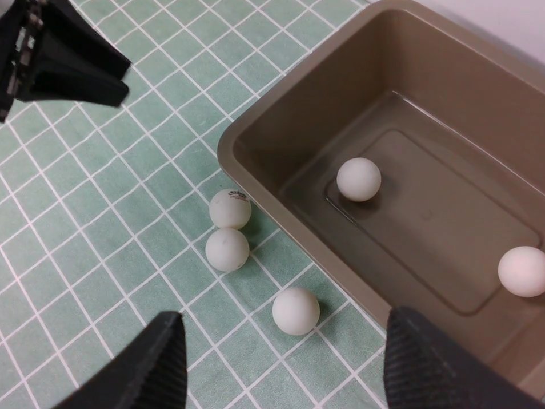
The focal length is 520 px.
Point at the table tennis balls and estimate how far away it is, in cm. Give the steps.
Location: (357, 179)
Opposite edges: (336, 179), (381, 179)
Size in the image = 381 − 336 = 45 px
Real size ≈ 4.1 cm
Depth = focal length × real size ÷ size in the image = 520 × 4.1 ÷ 45 = 47.4 cm
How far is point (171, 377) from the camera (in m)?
0.104
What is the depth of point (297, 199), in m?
0.508
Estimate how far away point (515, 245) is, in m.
0.448
